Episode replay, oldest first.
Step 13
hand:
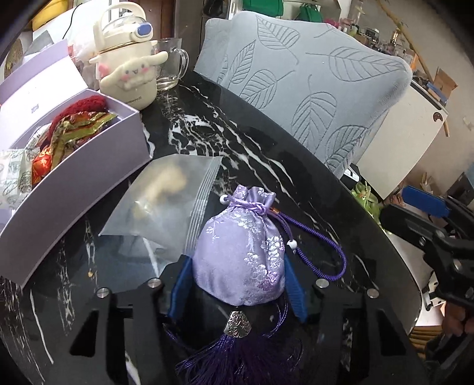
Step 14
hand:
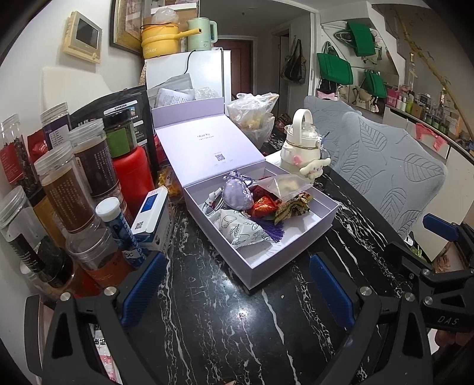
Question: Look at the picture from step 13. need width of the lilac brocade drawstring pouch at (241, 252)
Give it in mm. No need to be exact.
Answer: 54 millimetres

